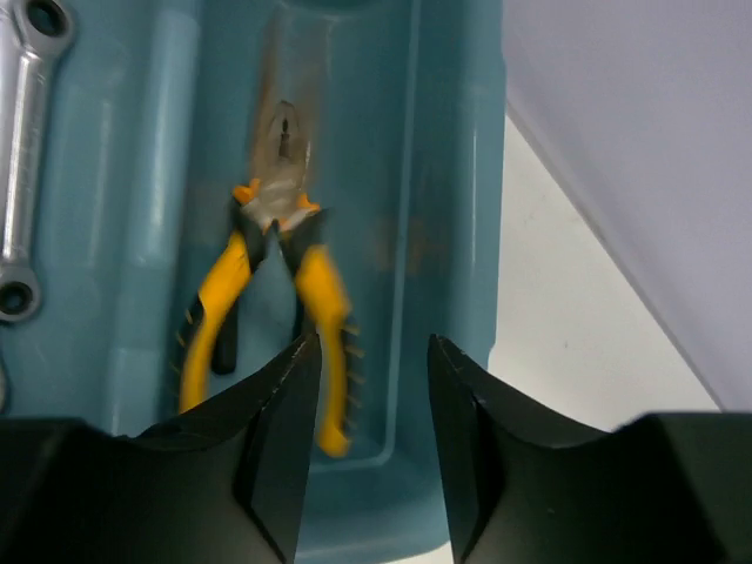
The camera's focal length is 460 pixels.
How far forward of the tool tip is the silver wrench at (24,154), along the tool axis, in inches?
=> 3.1 in
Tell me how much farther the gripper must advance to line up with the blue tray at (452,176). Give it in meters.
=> 0.089 m
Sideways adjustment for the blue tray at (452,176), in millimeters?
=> right: 35 mm
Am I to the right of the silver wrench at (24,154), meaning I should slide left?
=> yes
